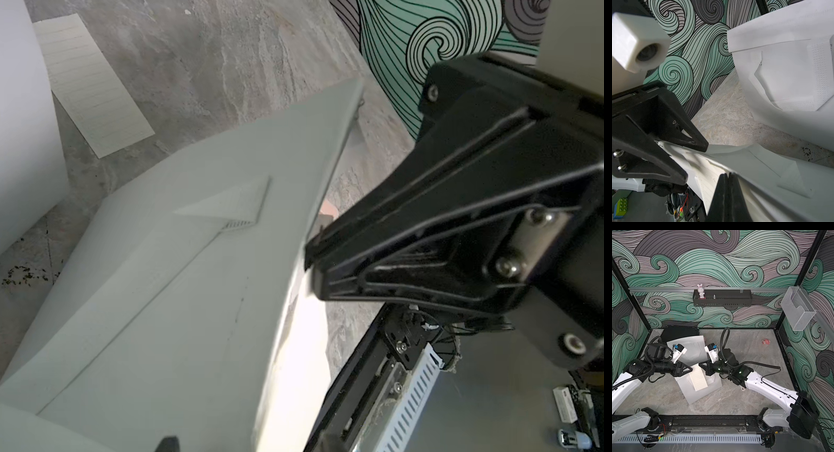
- Is point (x=526, y=318) less than 7.1 cm out from the lens? Answer in JSON.
- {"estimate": false}
- How far does point (x=412, y=5) lie from the point of view of this shot? (Unit: cm) Answer in JSON.
- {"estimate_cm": 68.2}
- How far is point (x=596, y=258) from me, looking through this camera? (Unit: cm) Answer in JSON.
- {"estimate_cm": 11.9}
